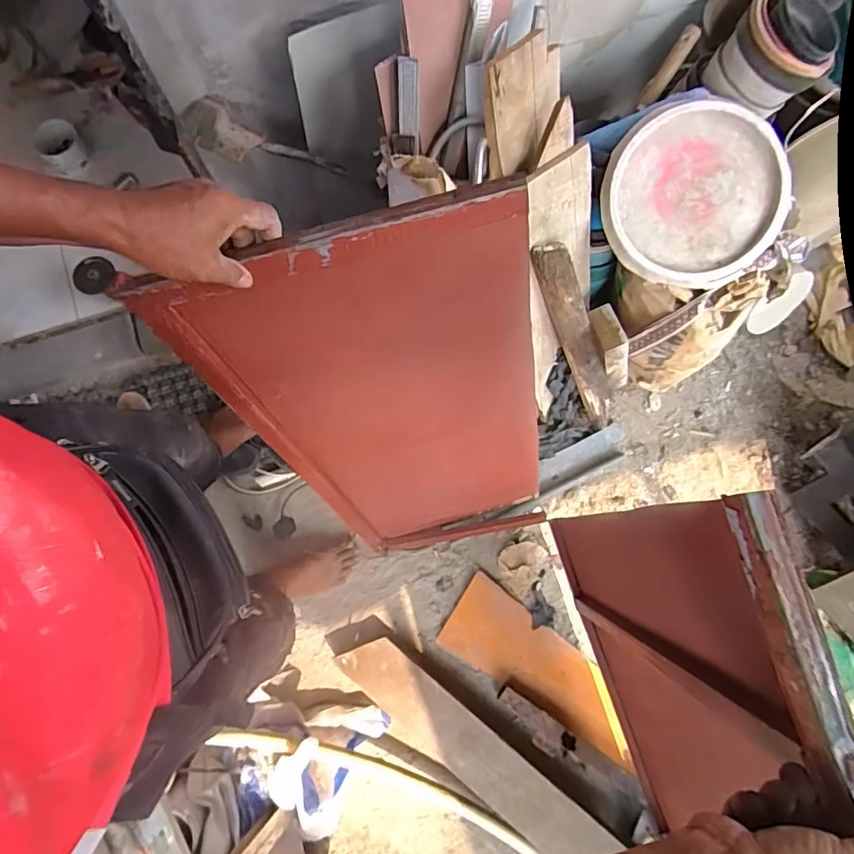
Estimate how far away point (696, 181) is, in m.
0.959
